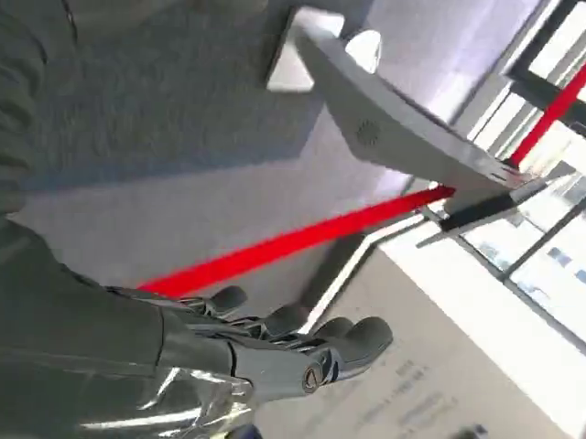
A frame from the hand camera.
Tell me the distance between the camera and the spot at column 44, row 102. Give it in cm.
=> ~98.8 centimeters.
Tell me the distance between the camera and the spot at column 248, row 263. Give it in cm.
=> ~69.4 centimeters.
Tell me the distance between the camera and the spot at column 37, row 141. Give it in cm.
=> ~104.1 centimeters.
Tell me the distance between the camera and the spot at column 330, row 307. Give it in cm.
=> ~350.3 centimeters.
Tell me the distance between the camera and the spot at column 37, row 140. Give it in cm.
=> ~103.8 centimeters.
